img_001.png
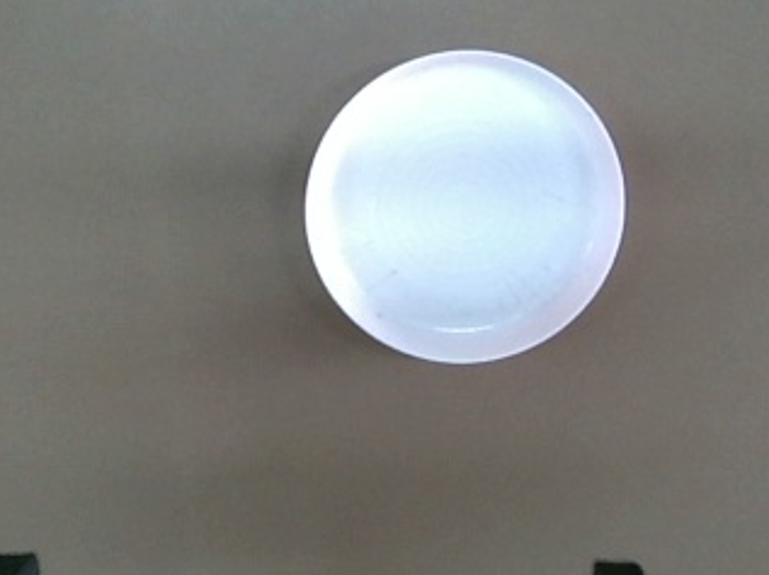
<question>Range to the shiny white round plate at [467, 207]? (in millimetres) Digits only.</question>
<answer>559</answer>
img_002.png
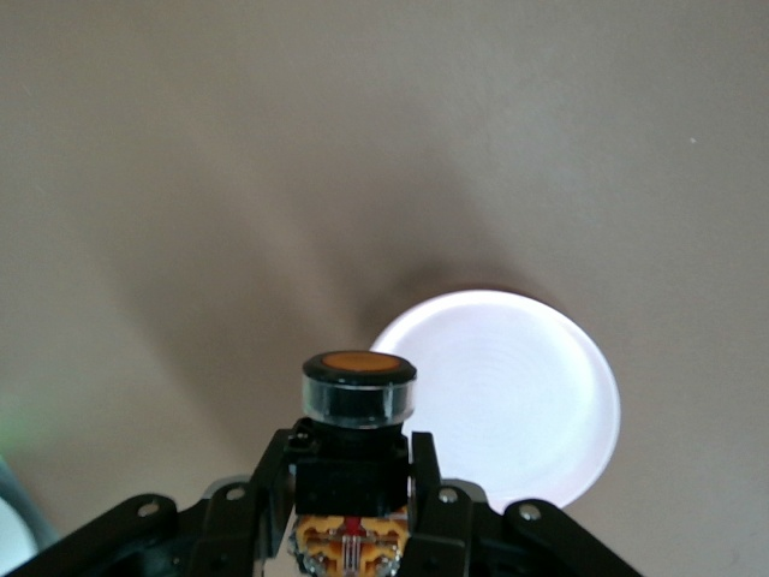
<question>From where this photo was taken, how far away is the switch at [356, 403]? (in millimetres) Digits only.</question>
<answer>125</answer>
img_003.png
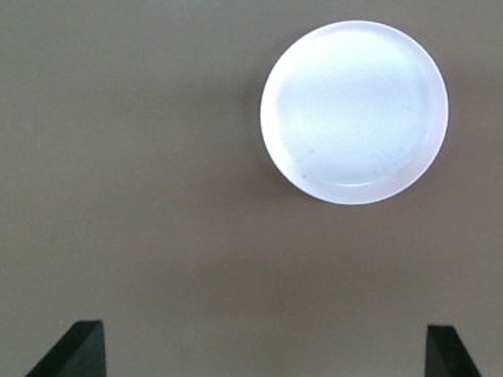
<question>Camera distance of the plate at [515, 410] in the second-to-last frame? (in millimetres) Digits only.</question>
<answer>347</answer>
